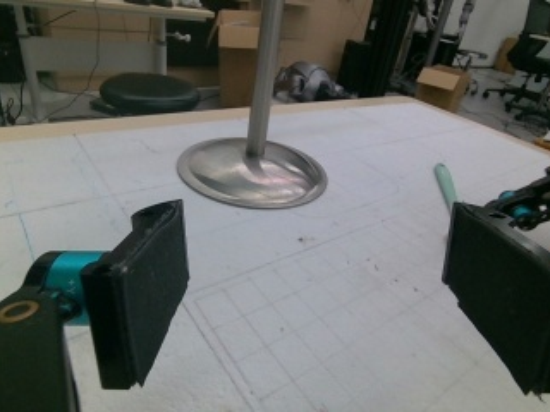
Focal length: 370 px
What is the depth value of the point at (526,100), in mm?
Depth: 3830 millimeters.
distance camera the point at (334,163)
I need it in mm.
It's about 412 millimeters away.
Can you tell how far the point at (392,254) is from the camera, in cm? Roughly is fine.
Somewhere near 29 centimeters.
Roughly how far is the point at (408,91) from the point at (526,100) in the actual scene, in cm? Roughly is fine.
146 centimeters
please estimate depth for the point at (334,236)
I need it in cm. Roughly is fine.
Close to 30 centimeters.
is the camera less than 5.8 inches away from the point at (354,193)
No.
